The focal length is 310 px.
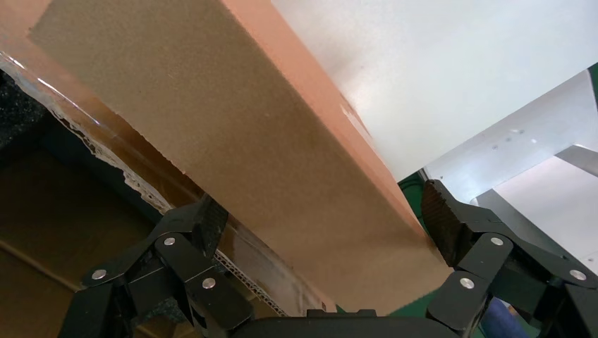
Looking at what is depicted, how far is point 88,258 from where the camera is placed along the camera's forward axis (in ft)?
1.33

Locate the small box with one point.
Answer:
[247,141]

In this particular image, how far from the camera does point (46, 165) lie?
40.6 centimetres

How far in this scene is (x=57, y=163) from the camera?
0.42 m

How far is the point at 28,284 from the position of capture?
34.3 centimetres

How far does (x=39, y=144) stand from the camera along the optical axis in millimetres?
400
